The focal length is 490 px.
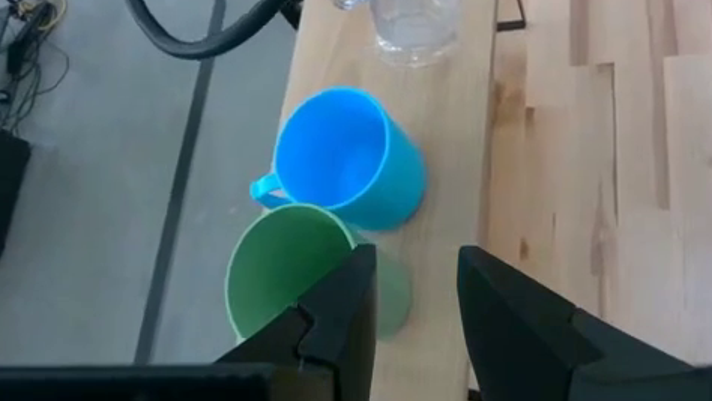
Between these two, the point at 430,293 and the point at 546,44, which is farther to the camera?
the point at 546,44

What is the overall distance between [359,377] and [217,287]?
1.73 meters

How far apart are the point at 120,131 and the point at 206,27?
604mm

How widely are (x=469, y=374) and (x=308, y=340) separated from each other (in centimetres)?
33.7

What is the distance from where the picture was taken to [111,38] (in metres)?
2.45

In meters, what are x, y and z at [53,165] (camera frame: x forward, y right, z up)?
(2.343, -1.437, 0.165)

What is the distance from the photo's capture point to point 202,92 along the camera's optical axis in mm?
2049

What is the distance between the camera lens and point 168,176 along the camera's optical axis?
198.9 cm

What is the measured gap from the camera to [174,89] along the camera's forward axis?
2.13 metres

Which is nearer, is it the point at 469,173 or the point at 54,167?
the point at 469,173

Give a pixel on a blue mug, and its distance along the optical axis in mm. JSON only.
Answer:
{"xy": [346, 174], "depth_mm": 407}

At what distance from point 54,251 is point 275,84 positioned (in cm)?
123.1

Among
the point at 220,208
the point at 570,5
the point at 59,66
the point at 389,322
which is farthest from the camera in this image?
the point at 59,66

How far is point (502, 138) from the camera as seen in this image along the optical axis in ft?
1.83

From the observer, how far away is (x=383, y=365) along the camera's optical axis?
1.285 feet

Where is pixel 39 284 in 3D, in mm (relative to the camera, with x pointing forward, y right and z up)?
(2133, -1354, -360)

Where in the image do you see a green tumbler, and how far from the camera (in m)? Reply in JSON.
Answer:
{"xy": [290, 266], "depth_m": 0.325}

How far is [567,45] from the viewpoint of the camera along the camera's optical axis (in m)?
0.55

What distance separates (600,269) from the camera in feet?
1.56
